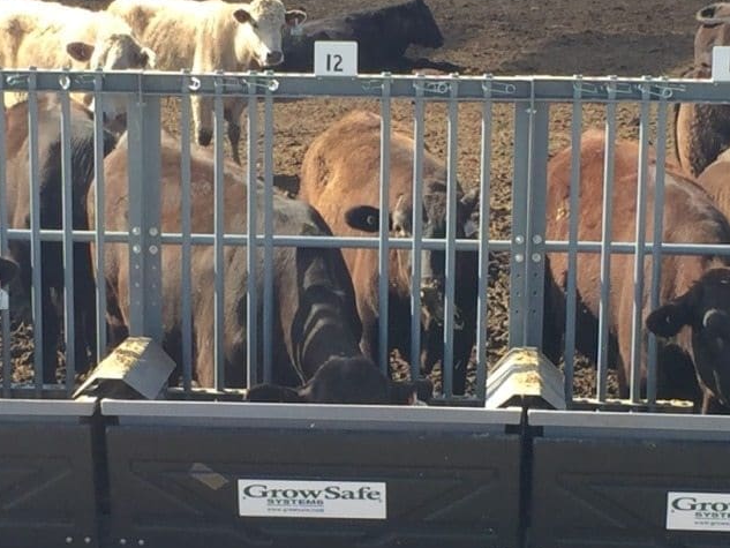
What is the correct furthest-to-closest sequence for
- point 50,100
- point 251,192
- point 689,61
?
point 689,61 > point 50,100 > point 251,192

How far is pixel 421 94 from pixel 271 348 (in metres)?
1.17

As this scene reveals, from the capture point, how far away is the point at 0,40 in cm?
1372

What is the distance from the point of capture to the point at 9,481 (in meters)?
4.77

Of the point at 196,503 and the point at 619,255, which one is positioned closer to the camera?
the point at 196,503

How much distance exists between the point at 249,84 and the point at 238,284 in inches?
43.9

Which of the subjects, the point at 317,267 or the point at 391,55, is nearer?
the point at 317,267

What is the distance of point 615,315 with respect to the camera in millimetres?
7271

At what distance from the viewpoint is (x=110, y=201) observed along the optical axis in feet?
25.4

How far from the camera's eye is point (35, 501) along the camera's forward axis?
479cm

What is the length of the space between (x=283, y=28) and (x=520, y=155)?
9396 millimetres

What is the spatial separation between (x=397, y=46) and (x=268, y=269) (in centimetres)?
1265

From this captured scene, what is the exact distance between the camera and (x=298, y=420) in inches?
185

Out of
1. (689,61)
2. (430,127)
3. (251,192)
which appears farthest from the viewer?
(689,61)

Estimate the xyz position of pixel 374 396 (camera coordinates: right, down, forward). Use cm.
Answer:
(3, 39, 560)

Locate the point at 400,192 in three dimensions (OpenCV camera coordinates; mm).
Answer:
(163, -374, 8043)

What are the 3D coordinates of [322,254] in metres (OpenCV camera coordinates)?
(-0.16, -0.07, 6.57)

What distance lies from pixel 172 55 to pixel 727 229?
786 cm

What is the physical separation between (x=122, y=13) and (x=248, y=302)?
9163 mm

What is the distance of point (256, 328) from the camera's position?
6588 mm

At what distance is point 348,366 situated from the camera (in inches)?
223

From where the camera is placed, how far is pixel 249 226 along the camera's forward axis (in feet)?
19.0

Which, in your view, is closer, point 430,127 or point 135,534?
point 135,534
